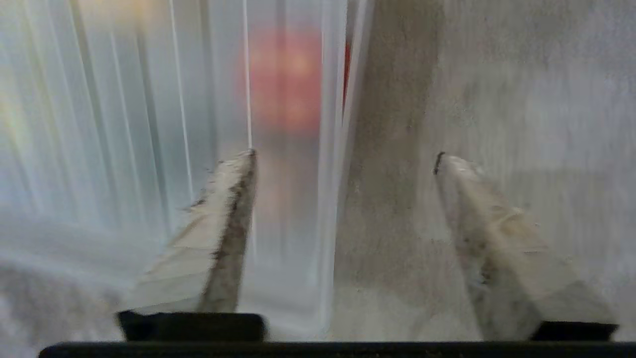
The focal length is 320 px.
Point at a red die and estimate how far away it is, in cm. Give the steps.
Pixel: (285, 75)
Edges: (283, 131), (285, 31)
Apparent span = √((285 − 283)² + (131 − 31)²) = 100 px
Physical span ≈ 6.4 cm
Depth = focal length × physical span / apparent span = 320 × 6.4 / 100 = 20.5 cm
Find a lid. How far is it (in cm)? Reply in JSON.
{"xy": [149, 124], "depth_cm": 25.3}
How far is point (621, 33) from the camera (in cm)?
15.2
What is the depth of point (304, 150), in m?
0.222
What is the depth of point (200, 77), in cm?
22.8
